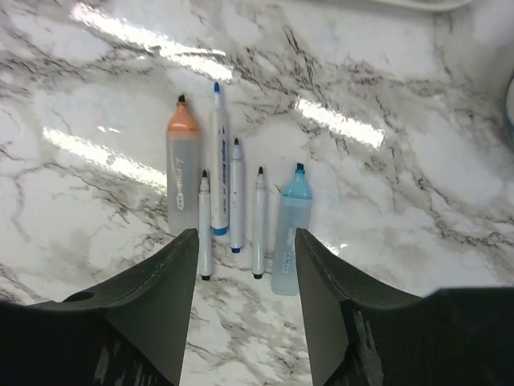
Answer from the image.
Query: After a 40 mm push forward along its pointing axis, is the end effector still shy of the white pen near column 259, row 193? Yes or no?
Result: Yes.
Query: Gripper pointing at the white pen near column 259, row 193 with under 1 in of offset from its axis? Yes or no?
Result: No.
